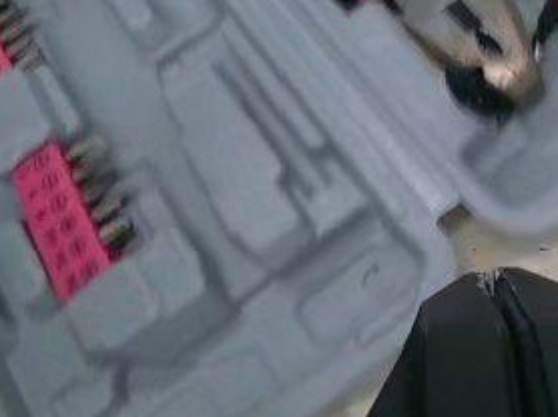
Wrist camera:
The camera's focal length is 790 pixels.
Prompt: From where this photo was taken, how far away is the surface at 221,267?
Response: About 8.1 inches from the camera.

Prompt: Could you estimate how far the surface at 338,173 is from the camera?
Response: Maybe 7.9 inches.

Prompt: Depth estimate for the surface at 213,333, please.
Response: Depth: 7.9 inches.

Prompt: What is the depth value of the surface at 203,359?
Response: Its depth is about 7.9 inches.

